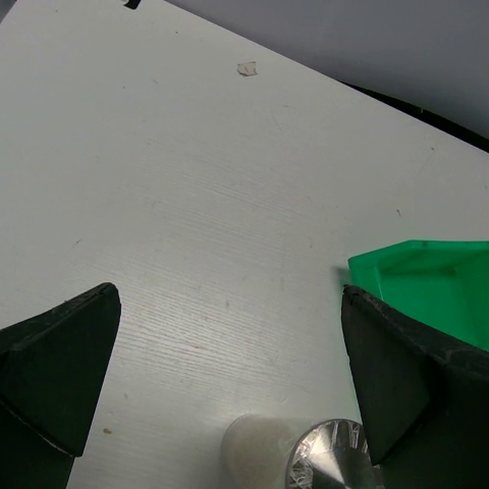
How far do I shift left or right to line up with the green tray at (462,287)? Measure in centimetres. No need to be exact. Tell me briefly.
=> About 27 cm to the right, I think.
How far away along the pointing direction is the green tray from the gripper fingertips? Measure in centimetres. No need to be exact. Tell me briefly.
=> Still 19 cm.
